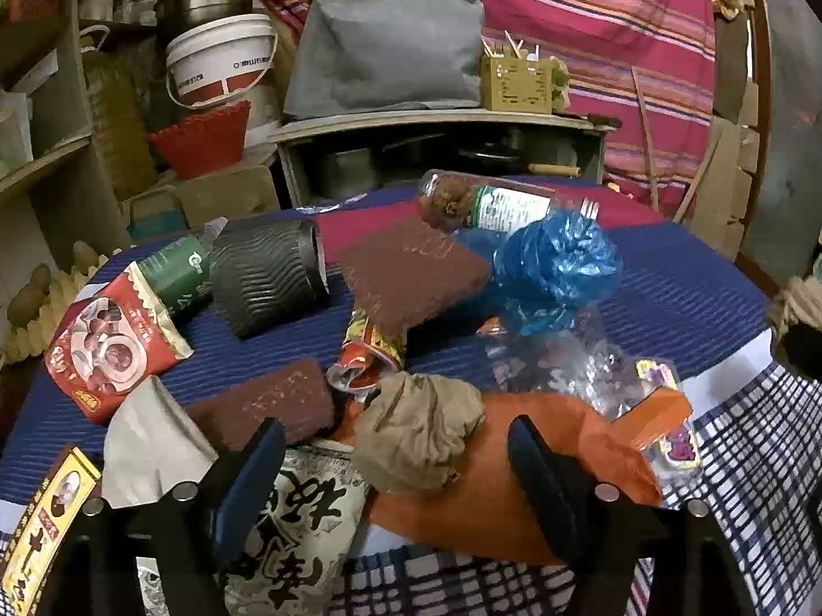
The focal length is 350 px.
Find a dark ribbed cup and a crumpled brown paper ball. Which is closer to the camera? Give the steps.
Dark ribbed cup: at (269, 283), depth ≈ 21.0 cm
Crumpled brown paper ball: at (418, 430), depth ≈ 10.6 cm
Compare the depths: 10.6 < 21.0
Closer: crumpled brown paper ball
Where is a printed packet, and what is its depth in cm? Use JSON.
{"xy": [297, 532], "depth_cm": 10.9}
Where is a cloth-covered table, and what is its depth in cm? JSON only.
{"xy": [678, 288], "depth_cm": 21.5}
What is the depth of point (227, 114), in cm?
54.0
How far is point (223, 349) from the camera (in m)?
0.217
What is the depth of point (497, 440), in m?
0.118
